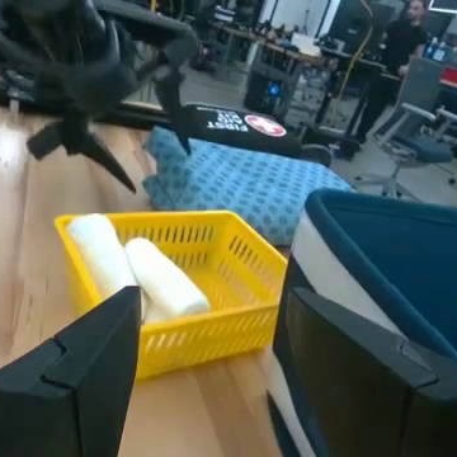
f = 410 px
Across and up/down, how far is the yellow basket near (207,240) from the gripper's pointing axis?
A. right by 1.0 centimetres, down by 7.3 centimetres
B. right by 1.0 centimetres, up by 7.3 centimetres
A. right by 1.0 centimetres, down by 7.3 centimetres

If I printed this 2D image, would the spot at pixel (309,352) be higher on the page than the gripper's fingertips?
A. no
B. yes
A. no

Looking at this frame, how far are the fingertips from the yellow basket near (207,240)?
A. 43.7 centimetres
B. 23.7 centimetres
B. 23.7 centimetres

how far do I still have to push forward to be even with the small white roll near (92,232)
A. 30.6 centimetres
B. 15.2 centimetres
B. 15.2 centimetres

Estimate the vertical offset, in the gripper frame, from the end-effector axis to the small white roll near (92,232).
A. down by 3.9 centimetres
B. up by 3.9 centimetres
A. down by 3.9 centimetres

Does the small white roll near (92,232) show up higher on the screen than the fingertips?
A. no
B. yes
B. yes

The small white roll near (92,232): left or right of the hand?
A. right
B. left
B. left

